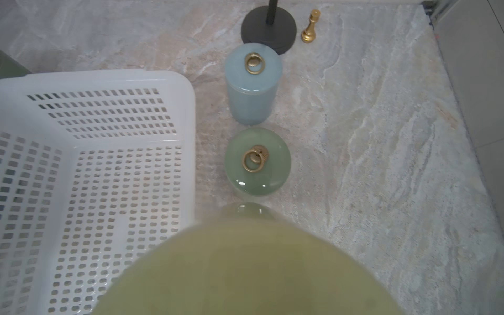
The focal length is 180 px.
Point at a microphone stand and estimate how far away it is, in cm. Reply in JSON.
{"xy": [284, 30], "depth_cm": 36.0}
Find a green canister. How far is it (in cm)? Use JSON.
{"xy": [259, 185], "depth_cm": 19.8}
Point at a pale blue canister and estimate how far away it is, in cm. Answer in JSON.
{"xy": [252, 103], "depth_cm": 25.7}
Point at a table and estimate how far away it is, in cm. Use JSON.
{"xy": [382, 136], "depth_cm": 31.2}
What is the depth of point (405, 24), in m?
0.385
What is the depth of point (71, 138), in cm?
28.3
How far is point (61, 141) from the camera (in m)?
0.278
